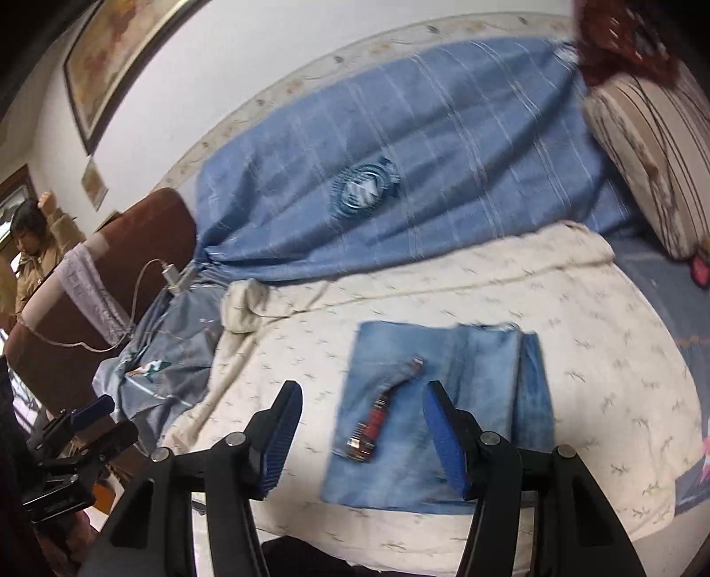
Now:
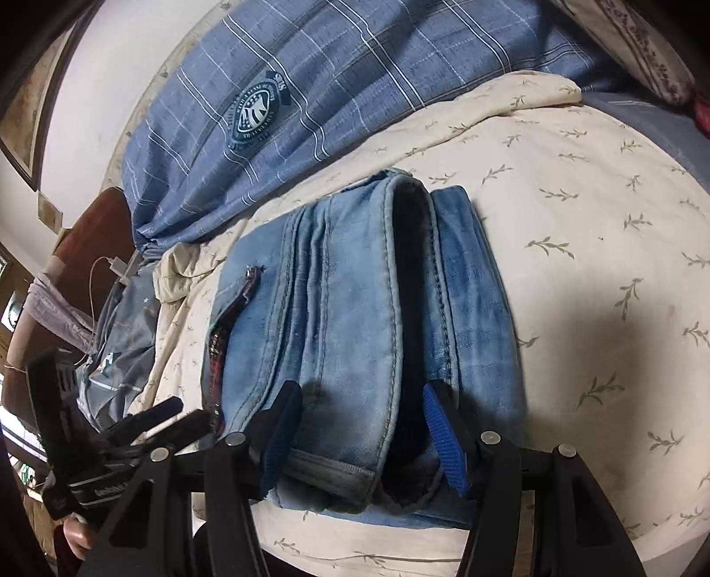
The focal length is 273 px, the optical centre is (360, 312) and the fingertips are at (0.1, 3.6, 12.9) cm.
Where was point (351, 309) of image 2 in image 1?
[487, 399]
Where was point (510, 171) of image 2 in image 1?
[559, 323]
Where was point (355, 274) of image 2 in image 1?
[490, 378]
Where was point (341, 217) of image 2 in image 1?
[489, 348]
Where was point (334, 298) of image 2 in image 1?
[477, 389]
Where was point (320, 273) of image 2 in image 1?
[472, 376]
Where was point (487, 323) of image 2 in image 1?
[544, 410]
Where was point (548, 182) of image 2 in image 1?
[580, 334]
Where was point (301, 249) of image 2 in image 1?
[458, 358]
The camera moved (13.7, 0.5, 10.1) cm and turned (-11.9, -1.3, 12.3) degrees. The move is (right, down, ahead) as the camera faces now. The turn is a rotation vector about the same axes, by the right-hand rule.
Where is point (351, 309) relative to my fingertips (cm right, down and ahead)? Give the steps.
In image 1: (487, 399)
Lens distortion: too large to triangulate
Estimated depth ≈ 13.2 cm
Right of the camera = (x − centre x) × depth ÷ focal length = (351 − 360) × 13.2 ÷ 273 = -0.4 cm
Down from the camera = (y − centre y) × depth ÷ focal length = (309 − 312) × 13.2 ÷ 273 = -0.1 cm
From the fingertips = (right, down, depth) − fingertips = (-0.4, -0.1, 13.2) − (0.1, 3.6, 12.9) = (-0.5, -3.7, 0.3) cm
Between the fingers? no
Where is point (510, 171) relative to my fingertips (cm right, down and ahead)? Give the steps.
In image 1: (559, 323)
Lens distortion: too large to triangulate
Estimated depth ≈ 15.3 cm
Right of the camera ≈ 10.6 cm
Down from the camera ≈ -10.0 cm
From the fingertips = (right, down, depth) − fingertips = (10.6, -10.0, 15.3) − (0.1, 3.6, 12.9) = (10.5, -13.6, 2.4) cm
Between the fingers? no
